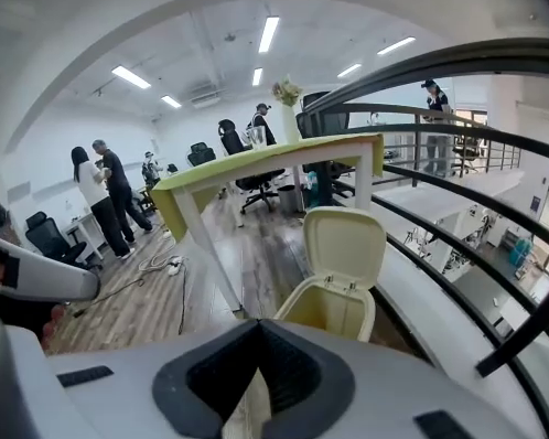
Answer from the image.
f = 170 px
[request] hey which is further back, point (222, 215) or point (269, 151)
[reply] Point (222, 215).
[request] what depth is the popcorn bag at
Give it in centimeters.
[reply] Popcorn bag not found.
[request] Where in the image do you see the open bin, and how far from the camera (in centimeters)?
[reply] (331, 307), 50 cm
